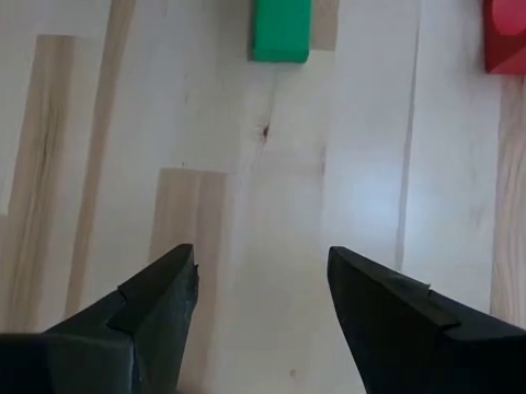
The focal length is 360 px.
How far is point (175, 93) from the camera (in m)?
0.201
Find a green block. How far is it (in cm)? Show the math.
Position in the image: (294, 27)
Edge pixels: (254, 30), (310, 31)
Span in pixels = sqrt((310 - 254)^2 + (31 - 30)^2) = 56 px
Physical span: about 2.9 cm
Distance = focal length * physical span / span in pixels = 360 * 2.9 / 56 = 18.6 cm
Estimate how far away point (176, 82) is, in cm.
20.1
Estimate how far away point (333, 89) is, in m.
0.193
